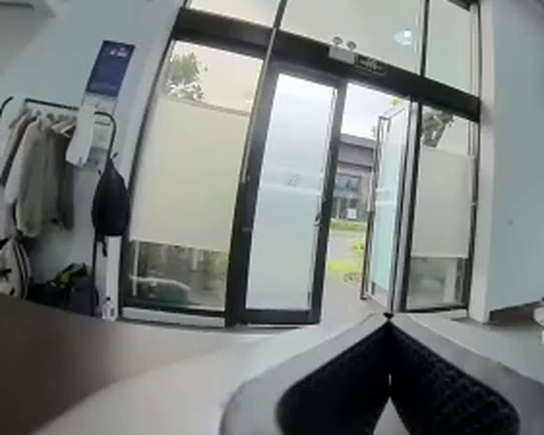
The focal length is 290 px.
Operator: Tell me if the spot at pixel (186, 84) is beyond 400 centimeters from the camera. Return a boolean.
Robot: false
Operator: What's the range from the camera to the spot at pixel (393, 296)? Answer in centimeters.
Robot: The spot at pixel (393, 296) sits about 268.3 centimeters away.
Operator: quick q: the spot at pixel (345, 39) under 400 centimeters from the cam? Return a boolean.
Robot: true
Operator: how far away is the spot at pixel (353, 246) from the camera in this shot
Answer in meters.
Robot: Estimated at 3.238 meters.
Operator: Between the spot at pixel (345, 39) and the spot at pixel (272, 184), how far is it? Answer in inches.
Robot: Estimated: 63.3 inches.
